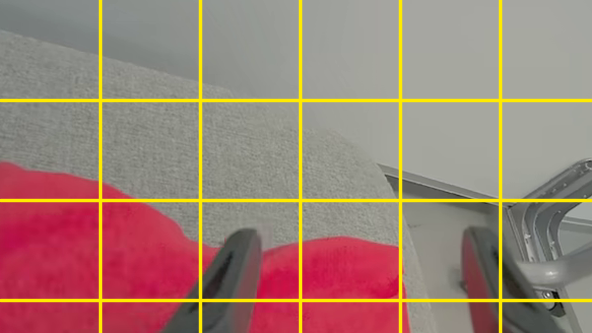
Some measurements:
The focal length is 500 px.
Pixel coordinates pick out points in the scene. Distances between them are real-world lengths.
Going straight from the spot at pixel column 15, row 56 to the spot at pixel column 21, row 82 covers 0.018 meters.
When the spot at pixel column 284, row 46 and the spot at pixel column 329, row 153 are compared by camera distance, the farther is the spot at pixel column 284, row 46.
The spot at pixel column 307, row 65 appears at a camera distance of 0.600 meters.
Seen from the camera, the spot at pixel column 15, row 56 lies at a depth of 0.250 meters.
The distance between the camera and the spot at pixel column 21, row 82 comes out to 0.241 meters.
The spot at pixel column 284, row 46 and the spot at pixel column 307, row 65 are 0.037 meters apart.
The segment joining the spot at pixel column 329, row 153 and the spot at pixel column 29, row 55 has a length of 0.160 meters.
